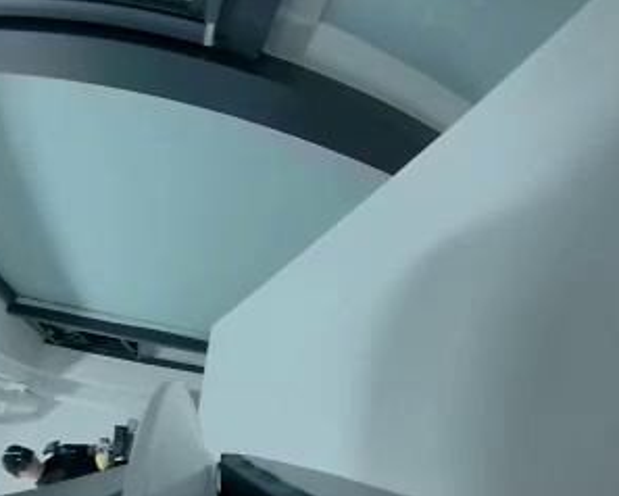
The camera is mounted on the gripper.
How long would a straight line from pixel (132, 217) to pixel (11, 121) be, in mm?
Estimated: 409 mm.
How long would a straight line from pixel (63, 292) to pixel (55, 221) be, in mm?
Estimated: 772 mm.
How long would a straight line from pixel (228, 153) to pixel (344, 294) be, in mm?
Estimated: 485 mm.
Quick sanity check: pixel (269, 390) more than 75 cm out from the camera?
Nope
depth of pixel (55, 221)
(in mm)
That's 789 mm.
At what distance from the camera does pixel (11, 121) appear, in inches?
18.4 in from the camera.
